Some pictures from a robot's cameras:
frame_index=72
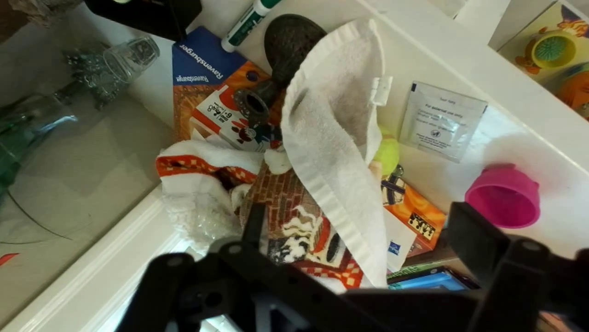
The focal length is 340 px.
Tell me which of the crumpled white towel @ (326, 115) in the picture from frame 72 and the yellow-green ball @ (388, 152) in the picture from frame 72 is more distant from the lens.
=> The yellow-green ball, by depth.
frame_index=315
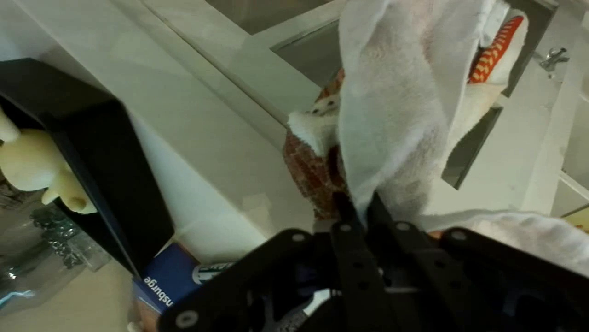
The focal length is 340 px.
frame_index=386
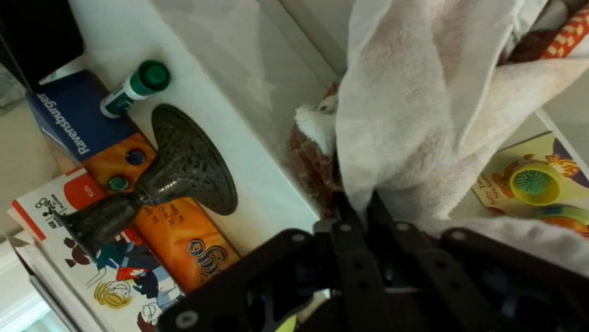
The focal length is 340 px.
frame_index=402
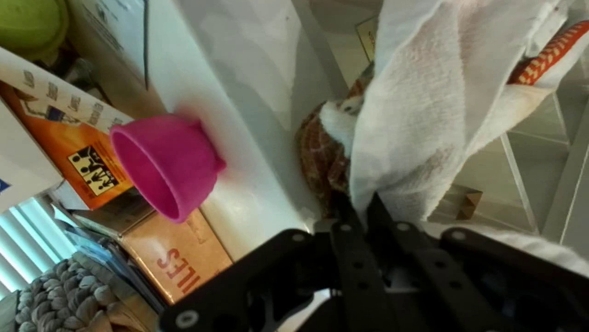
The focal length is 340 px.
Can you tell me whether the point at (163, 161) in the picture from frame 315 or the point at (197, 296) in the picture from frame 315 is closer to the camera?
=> The point at (197, 296) in the picture from frame 315 is the nearer one.
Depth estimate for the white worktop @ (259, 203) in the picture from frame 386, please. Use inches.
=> Maybe 8.5 inches.
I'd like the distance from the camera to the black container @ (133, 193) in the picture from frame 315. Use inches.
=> Looks like 10.5 inches.
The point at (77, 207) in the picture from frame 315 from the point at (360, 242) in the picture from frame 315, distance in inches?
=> They're about 11.4 inches apart.
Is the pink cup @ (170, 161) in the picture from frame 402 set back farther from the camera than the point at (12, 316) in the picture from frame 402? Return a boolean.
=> false
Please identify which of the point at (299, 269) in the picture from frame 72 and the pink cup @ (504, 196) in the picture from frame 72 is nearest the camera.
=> It looks like the point at (299, 269) in the picture from frame 72 is nearer.
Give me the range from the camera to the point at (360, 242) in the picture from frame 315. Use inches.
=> 4.6 inches or so.
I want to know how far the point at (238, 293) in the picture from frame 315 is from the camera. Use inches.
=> Roughly 3.6 inches from the viewpoint.
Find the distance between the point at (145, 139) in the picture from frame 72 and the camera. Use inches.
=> I'd say 24.9 inches.
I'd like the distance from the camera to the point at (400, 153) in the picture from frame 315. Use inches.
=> Its depth is about 5.4 inches.
